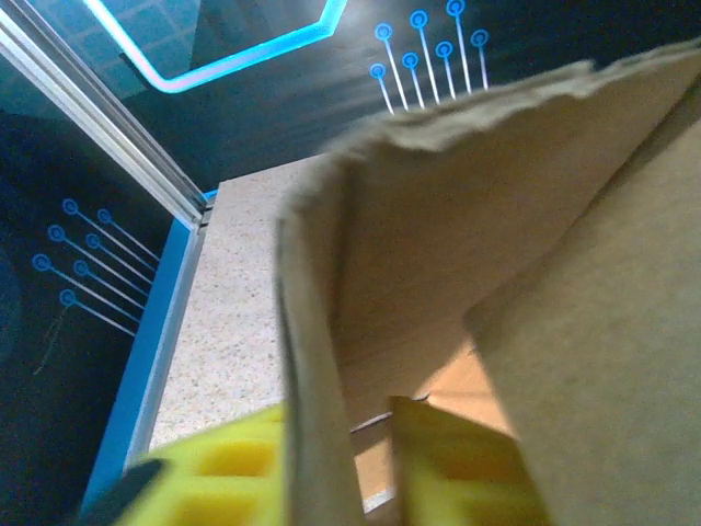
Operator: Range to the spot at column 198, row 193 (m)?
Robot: 0.620 m or so.
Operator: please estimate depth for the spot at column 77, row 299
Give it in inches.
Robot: The spot at column 77, row 299 sits about 17.4 in away.
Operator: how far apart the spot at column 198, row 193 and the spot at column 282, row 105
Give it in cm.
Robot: It comes to 19.9 cm.
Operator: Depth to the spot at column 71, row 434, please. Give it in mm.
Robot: 411 mm from the camera.
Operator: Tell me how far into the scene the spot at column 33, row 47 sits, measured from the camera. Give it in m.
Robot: 0.421 m.
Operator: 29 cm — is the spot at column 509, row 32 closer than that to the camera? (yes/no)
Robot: no
